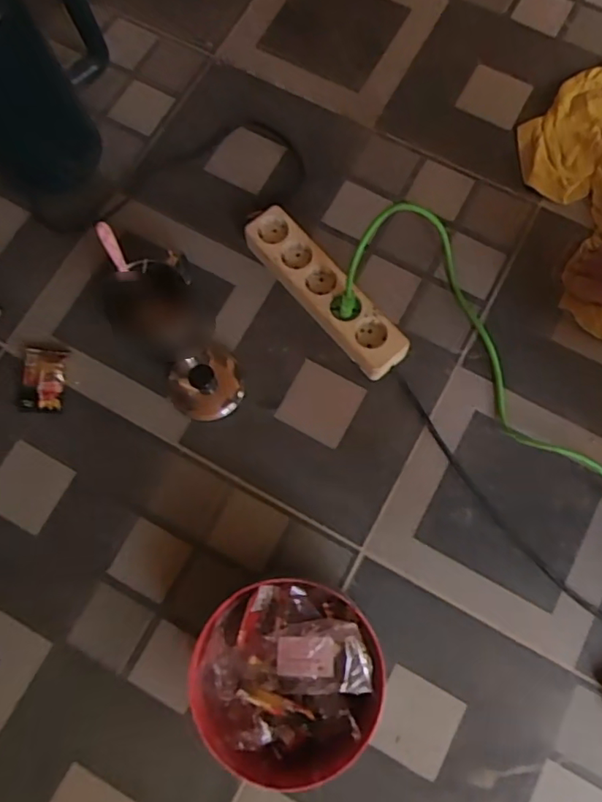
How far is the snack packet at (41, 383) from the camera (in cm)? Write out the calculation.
Edge pixels: (47, 346), (38, 411)
True size ≈ 7.9 cm
Size in the image = √((47 − 38)² + (411 − 346)²) = 66 px
Focal length ≈ 560 px
Depth = focal length × true size ÷ size in the image = 560 × 7.9 ÷ 66 = 67.0 cm
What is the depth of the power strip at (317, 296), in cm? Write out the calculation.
Edge pixels: (255, 216), (395, 366)
True size ≈ 25.4 cm
Size in the image = √((395 − 255)² + (366 − 216)²) = 205 px
Depth = focal length × true size ÷ size in the image = 560 × 25.4 ÷ 205 = 69.4 cm
